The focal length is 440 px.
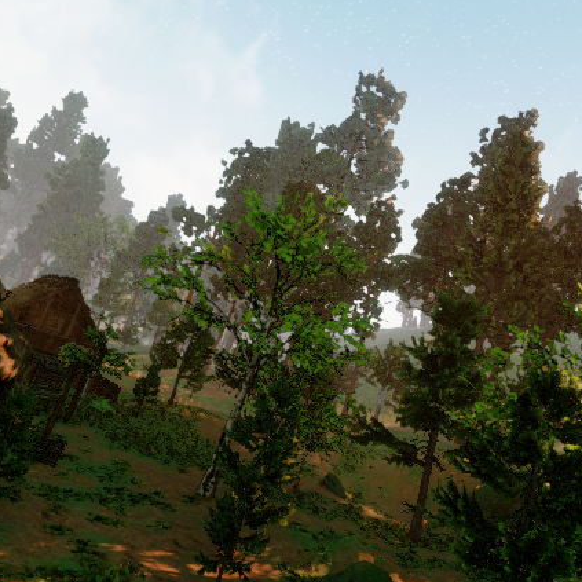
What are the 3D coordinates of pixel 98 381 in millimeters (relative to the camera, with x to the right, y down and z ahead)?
(-15239, 7256, 35125)

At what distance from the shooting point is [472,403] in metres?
24.5

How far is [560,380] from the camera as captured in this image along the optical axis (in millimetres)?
11471

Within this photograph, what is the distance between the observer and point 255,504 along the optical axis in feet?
38.7

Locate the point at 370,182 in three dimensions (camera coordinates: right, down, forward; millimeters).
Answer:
(14374, -19331, 78896)

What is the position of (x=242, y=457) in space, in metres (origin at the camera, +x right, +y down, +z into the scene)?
(-3.20, 11.22, 29.40)

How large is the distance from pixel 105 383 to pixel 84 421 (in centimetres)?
1009

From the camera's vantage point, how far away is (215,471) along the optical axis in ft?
63.6

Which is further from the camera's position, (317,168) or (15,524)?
(317,168)

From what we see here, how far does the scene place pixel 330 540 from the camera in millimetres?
17520

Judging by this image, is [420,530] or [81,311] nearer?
[420,530]

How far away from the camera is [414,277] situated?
167ft

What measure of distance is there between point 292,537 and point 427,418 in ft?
31.6

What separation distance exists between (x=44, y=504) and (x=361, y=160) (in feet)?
247

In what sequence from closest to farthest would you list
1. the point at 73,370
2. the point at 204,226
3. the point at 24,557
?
the point at 24,557, the point at 73,370, the point at 204,226

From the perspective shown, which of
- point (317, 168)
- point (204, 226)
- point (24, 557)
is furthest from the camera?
point (317, 168)

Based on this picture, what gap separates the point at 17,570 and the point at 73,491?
626 centimetres

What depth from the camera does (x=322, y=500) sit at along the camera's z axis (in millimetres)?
24838

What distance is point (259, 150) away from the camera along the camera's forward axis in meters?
69.0

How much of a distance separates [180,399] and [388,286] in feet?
90.6

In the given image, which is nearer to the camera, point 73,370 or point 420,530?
point 73,370

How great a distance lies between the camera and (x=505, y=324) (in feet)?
128

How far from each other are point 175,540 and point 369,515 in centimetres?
1452
